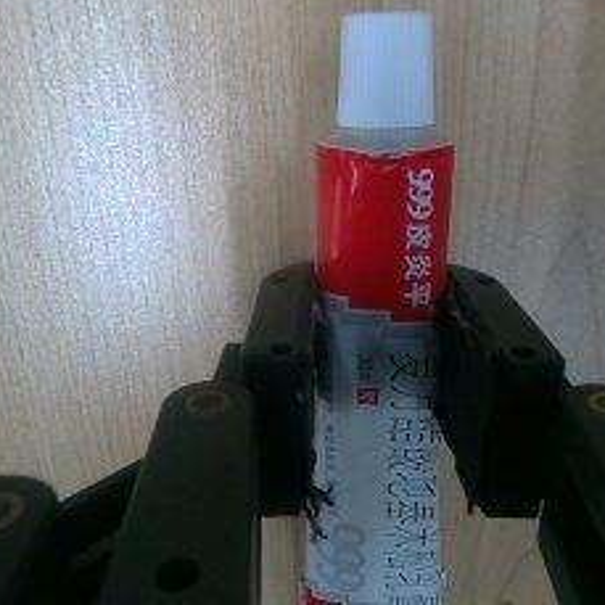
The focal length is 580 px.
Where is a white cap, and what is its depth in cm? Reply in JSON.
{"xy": [389, 72], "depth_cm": 6.9}
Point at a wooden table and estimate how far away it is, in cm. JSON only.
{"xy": [88, 170], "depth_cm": 10.0}
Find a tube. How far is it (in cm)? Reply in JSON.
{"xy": [379, 196], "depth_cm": 7.3}
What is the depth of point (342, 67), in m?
0.072
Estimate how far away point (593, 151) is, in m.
0.105
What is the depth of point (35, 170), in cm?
10.0
